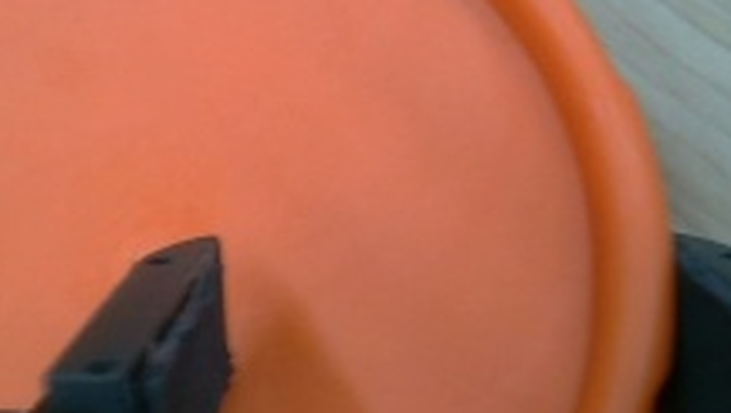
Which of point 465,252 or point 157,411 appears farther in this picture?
point 465,252

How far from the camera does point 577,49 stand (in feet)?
0.320

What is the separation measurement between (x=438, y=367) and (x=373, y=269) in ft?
0.051

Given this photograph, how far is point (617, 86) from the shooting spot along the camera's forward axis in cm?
9.5

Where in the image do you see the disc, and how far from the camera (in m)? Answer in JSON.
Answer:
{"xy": [79, 106], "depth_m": 0.115}

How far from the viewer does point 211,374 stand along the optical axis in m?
0.084

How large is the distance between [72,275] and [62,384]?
4.1cm

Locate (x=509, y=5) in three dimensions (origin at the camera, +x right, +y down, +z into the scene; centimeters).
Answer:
(2.0, -2.8, 10.5)

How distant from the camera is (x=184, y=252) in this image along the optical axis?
0.092 m

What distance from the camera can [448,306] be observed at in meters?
0.094

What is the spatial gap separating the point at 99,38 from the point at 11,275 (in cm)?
4.1

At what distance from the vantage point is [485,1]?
110mm

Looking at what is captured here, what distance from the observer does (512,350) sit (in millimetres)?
90

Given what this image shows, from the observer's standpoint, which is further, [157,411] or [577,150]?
[577,150]

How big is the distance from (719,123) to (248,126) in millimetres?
77

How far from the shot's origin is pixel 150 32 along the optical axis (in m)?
0.120

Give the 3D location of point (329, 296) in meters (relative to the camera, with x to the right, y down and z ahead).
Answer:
(-0.005, 0.012, 0.097)
